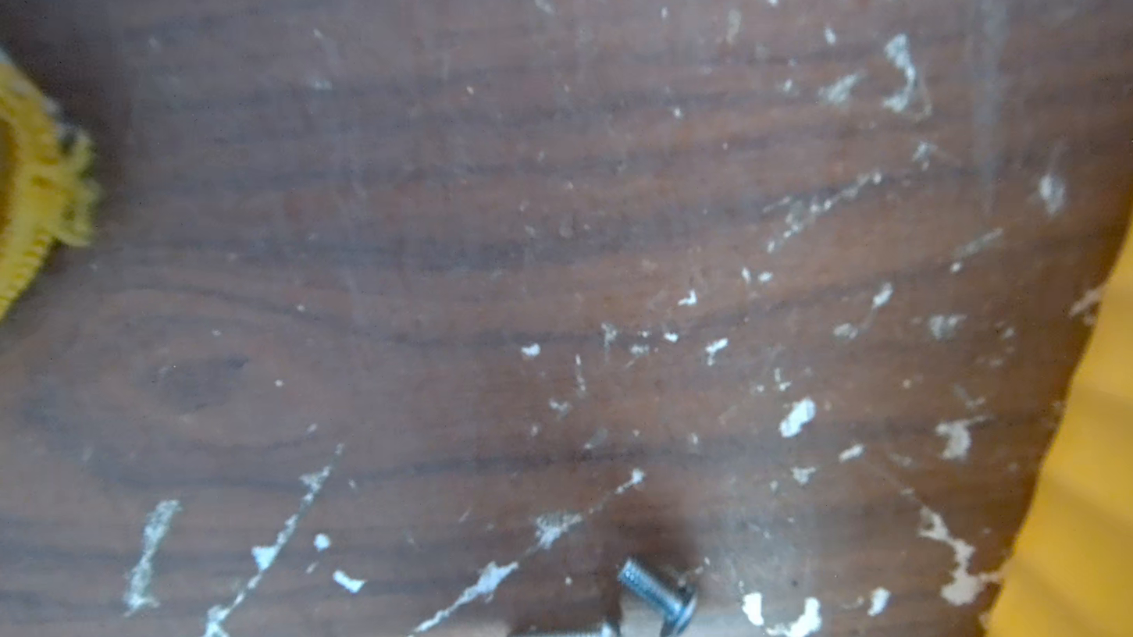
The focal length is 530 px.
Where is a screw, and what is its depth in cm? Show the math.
Pixel: (672, 600)
Edge pixels: (643, 566), (686, 626)
Span in pixels = √((686 - 643)² + (626 - 566)²) = 74 px
Physical span ≈ 1.4 cm
Depth = focal length × physical span / span in pixels = 530 × 1.4 / 74 = 10.0 cm
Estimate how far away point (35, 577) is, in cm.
10.2
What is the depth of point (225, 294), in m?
0.091
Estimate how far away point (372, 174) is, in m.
0.087
